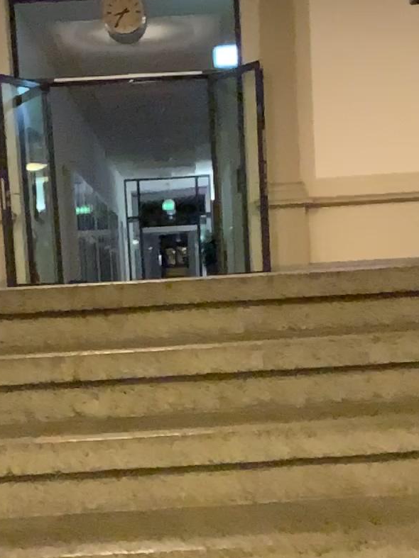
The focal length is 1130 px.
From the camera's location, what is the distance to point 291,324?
2774 mm

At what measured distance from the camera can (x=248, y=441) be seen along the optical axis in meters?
2.31

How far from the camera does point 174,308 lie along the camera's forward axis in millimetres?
2844

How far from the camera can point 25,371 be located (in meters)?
2.55

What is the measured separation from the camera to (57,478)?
2198 mm
